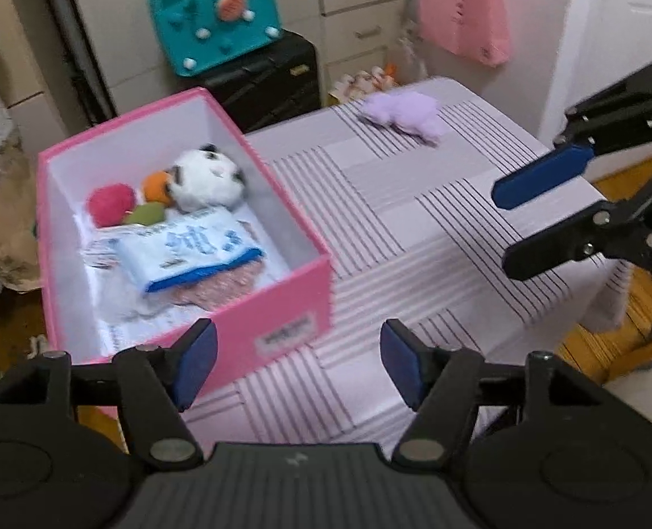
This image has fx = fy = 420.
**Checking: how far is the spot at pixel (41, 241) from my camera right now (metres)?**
0.295 meters.

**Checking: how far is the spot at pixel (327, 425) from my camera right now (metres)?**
0.319 meters.

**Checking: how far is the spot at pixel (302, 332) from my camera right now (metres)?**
0.335 meters.

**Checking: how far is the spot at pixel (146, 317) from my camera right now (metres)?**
0.378 meters.

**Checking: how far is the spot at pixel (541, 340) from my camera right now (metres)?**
0.383 meters.

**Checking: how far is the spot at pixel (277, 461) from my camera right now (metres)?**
0.058 meters.

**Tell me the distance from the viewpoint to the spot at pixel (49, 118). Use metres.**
1.027 meters.

